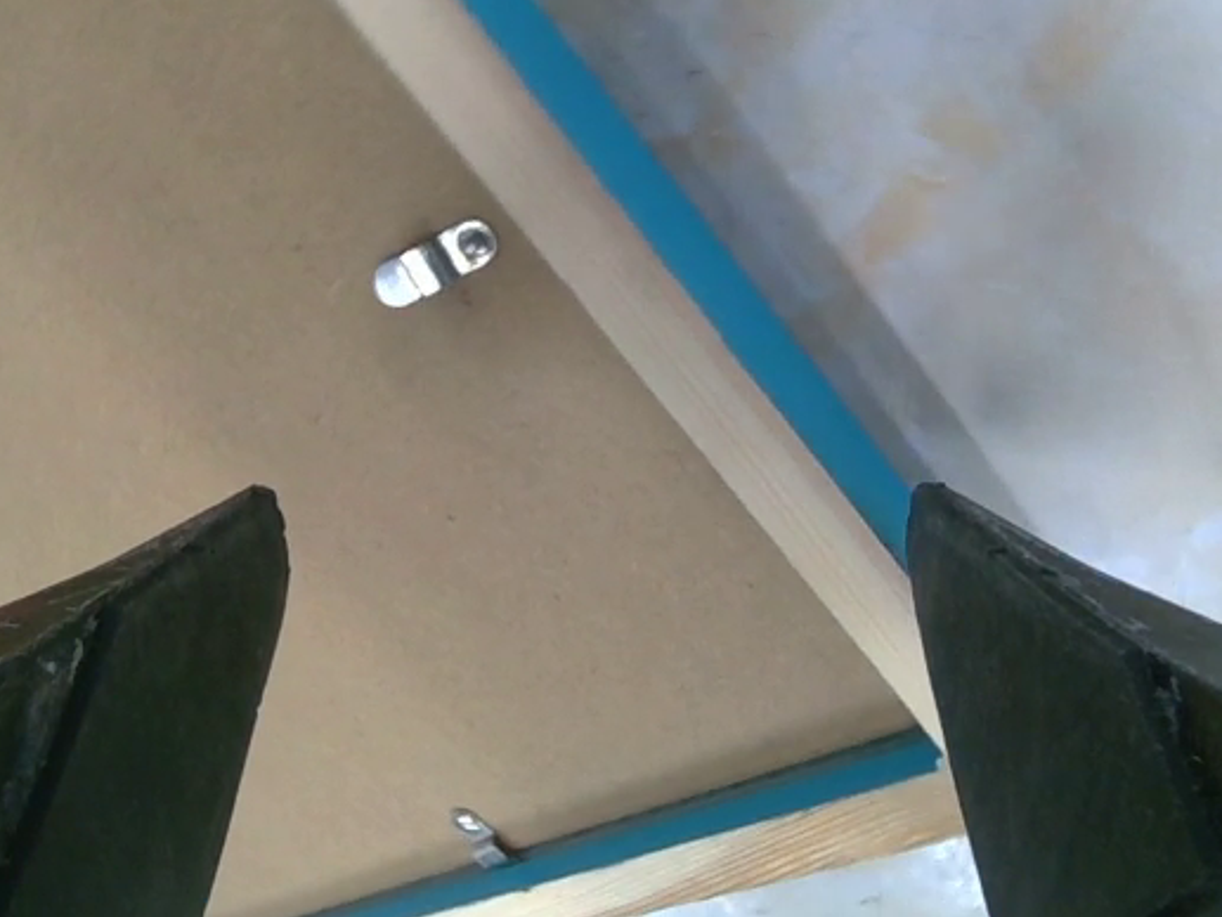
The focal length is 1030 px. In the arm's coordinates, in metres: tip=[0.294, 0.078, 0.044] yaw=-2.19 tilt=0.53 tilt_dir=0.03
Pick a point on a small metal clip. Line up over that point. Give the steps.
Small metal clip: pixel (459, 249)
Where the gripper would land: (657, 410)
Error right in the image ≈ -0.035 m
Error up in the image ≈ 0.025 m
Image right, in the arm's axes = (cos(yaw), sin(yaw)) = (cos(-2.19), sin(-2.19)) = (-0.580, -0.814)
Image up, in the arm's axes = (-sin(yaw), cos(yaw)) = (0.814, -0.580)
Move = error right × image right + error up × image up = -0.035 × (-0.580, -0.814) + 0.025 × (0.814, -0.580) = (0.041, 0.014) m
Target = tip + move = (0.294, 0.078) + (0.041, 0.014) = (0.335, 0.092) m
Length of the move = √(0.041² + 0.014²) = 0.043 m
Already lined up (within 0.02 m)? 0.043 ≥ 0.02, so no
